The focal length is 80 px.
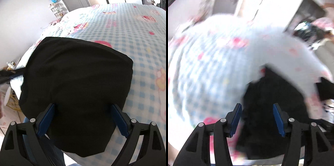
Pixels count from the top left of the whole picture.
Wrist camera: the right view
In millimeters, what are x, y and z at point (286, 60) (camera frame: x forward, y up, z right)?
(540, 173, 264)

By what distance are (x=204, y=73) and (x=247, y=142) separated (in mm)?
277

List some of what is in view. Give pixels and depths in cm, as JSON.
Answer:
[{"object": "cartoon-print sheet", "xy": [201, 63], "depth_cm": 28.8}, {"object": "black garment", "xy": [271, 97], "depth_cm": 27.5}]

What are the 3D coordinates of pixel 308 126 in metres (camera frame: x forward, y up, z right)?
(0.060, -0.048, 0.063)

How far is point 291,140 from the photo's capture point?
45 mm

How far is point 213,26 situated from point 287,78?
808 mm

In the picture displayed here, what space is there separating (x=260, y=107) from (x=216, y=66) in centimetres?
23.6

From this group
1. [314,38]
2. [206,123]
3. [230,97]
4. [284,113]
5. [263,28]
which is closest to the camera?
[284,113]

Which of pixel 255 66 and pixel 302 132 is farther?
pixel 255 66

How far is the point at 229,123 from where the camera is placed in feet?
0.23

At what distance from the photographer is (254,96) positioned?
10.48 inches

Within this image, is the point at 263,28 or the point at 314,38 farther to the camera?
the point at 314,38

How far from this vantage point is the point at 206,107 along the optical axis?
0.642ft

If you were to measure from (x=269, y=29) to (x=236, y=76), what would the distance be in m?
0.91

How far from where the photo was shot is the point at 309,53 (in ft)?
2.76

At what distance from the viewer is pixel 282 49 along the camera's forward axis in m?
0.66

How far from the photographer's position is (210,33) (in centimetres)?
47.8

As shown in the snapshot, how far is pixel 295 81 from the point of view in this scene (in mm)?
417
